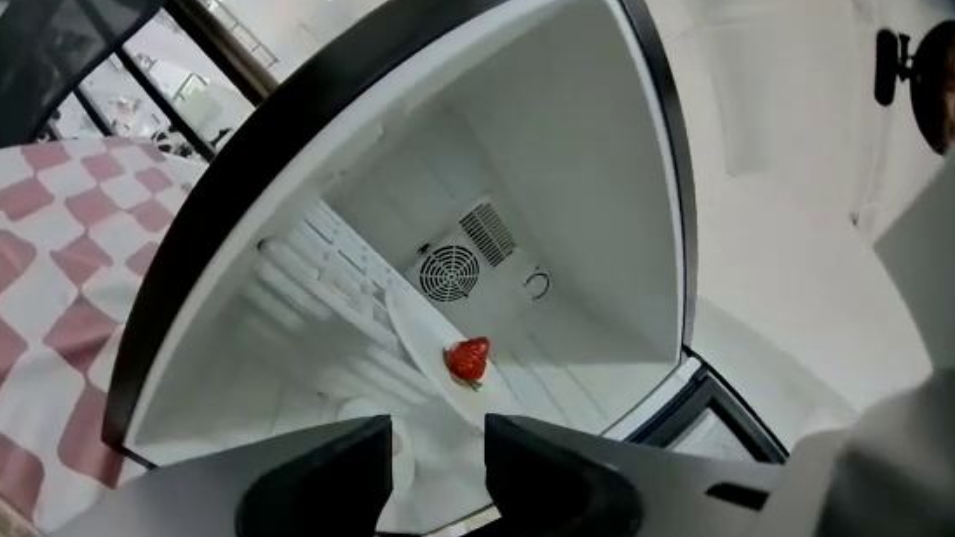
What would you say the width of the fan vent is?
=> roughly 0.078 m
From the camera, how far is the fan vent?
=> roughly 0.338 m
